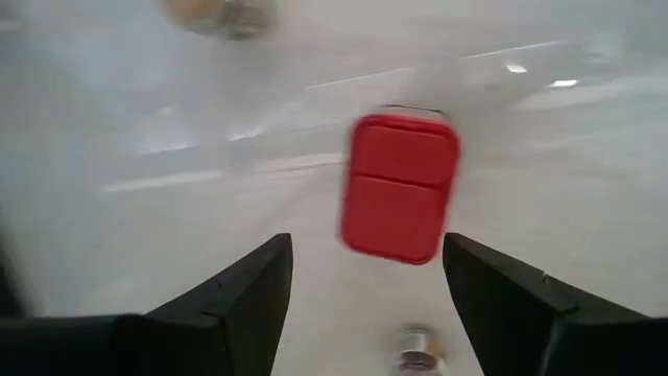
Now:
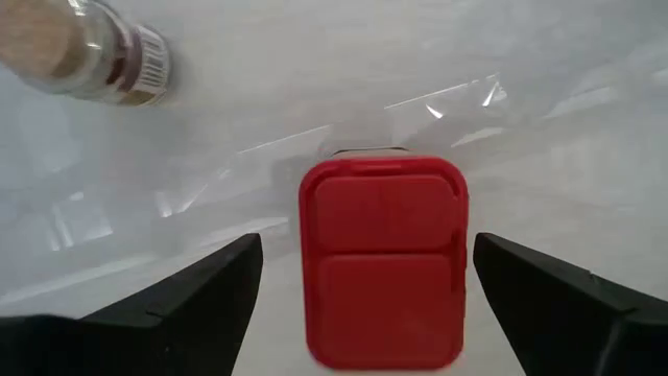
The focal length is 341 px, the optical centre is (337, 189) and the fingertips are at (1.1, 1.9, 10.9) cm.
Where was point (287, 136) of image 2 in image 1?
[348, 80]
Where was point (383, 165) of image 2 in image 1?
[407, 123]
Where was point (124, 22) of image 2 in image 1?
out of view
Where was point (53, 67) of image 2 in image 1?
[191, 10]
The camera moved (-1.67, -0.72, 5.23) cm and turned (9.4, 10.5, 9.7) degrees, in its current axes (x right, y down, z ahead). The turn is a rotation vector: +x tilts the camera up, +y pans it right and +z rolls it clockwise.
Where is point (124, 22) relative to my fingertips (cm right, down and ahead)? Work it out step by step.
In image 1: out of view, so can't triangulate
Depth by eye ≈ 14.3 cm
Right of the camera ≈ -9.1 cm
Down from the camera ≈ -7.1 cm
Offset = (right, down, depth) − fingertips = (-9.1, -7.1, 14.3) − (1.1, 1.9, 10.9) = (-10.2, -9.0, 3.4) cm
Between the fingers? no
